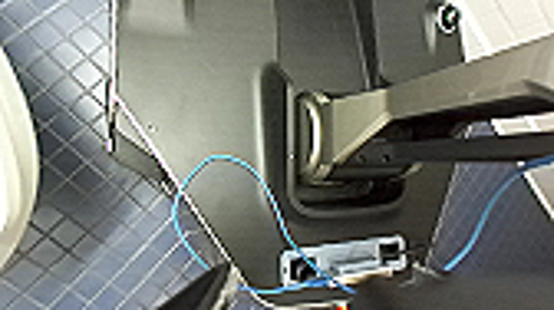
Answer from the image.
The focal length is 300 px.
For this image, determine the depth of the point at [357, 100]. (Unit: millimetres) -> 311 millimetres
For this image, determine the depth of the floor at [74, 212]. (Unit: millimetres) -> 615 millimetres
For this image, determine the depth of the point at [301, 206]. (Unit: millimetres) -> 398 millimetres
For this image, determine the depth of the point at [189, 18]. (Unit: millimetres) -> 413 millimetres
For this image, determine the depth of the point at [331, 196]. (Unit: millimetres) -> 490 millimetres
For this image, determine the depth of the point at [486, 34]. (Unit: millimetres) -> 853 millimetres
